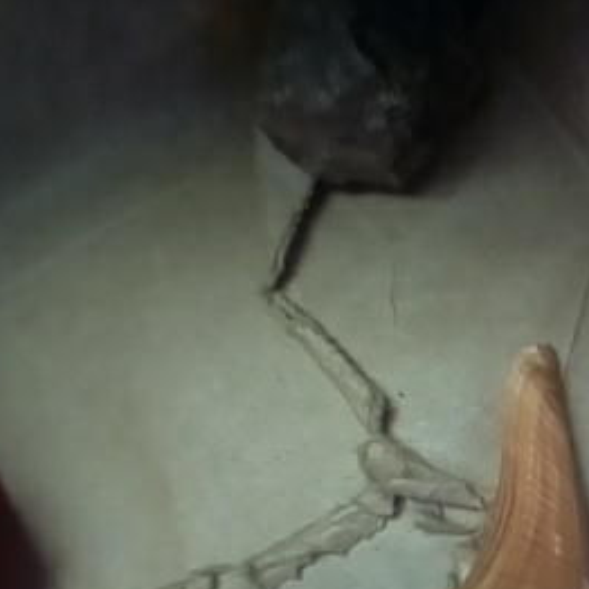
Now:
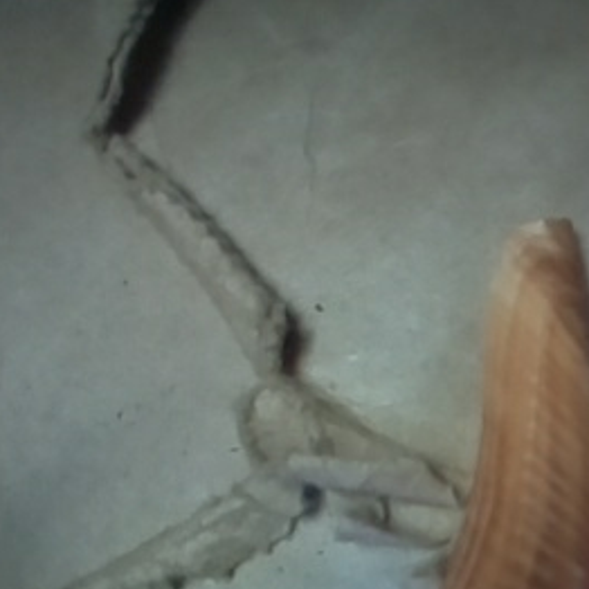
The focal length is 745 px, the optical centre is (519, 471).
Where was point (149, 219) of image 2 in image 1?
[297, 341]
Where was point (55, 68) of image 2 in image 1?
[233, 245]
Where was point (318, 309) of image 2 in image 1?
[400, 395]
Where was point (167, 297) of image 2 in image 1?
[308, 388]
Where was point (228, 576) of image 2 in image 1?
[344, 553]
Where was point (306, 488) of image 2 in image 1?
[396, 499]
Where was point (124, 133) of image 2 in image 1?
[281, 290]
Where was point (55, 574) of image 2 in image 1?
[238, 553]
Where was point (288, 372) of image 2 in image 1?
[385, 432]
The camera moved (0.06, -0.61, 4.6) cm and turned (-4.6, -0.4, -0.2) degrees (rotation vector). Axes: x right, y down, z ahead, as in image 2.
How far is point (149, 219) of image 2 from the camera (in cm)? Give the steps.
Match in image 1: (297, 341)
Lens distortion: too large to triangulate
Depth: about 6.8 cm
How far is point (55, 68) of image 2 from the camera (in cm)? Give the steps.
Match in image 1: (233, 245)
Lens distortion: too large to triangulate
Depth: about 6.9 cm
